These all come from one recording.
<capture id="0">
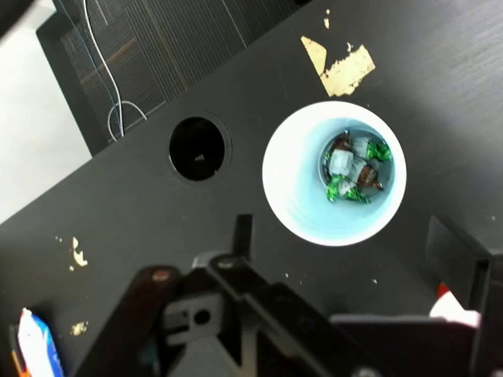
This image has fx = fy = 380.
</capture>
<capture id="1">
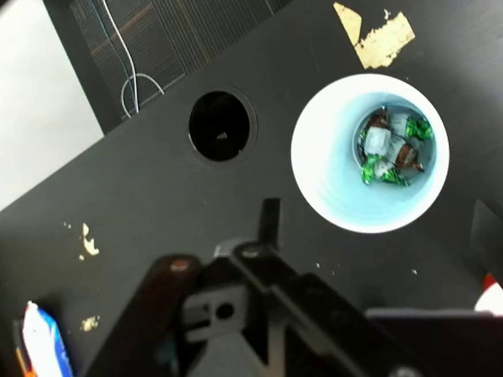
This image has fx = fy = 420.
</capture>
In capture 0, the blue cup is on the right.
